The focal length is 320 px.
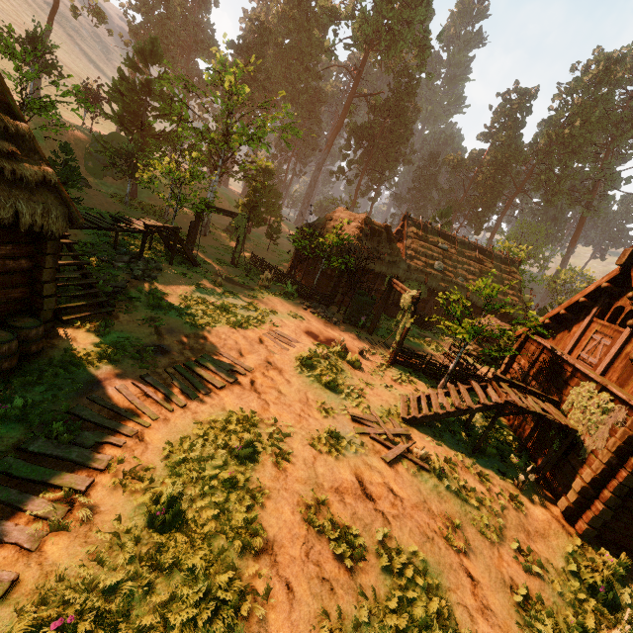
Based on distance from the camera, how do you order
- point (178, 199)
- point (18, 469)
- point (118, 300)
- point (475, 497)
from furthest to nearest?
point (178, 199) > point (118, 300) > point (475, 497) > point (18, 469)

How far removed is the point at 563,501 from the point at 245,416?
30.5 ft

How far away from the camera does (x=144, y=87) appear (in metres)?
28.4

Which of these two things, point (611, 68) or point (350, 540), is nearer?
point (350, 540)

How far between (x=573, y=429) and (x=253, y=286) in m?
16.4

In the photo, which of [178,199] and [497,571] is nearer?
[497,571]

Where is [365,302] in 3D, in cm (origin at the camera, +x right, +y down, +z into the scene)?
(295, -86, 1906)

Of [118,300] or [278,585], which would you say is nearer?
[278,585]

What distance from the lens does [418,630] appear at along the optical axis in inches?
217

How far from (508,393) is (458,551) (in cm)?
521

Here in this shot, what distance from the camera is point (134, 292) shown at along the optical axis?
486 inches

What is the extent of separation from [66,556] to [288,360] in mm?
8120

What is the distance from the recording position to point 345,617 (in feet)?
17.1

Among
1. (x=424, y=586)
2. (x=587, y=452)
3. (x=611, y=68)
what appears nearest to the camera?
(x=424, y=586)

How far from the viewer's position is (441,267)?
26.8 meters

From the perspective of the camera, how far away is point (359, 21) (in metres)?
41.9

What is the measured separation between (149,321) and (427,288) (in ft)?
72.3

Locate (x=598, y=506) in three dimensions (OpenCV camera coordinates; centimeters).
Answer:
(747, 503, 837)

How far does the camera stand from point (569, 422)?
9.73 metres

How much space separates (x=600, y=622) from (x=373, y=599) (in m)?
5.76

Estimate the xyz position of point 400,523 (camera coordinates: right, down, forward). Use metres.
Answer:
(1.90, 4.71, 7.20)

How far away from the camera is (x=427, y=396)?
11.9 m

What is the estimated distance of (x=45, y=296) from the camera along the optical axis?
8008 millimetres
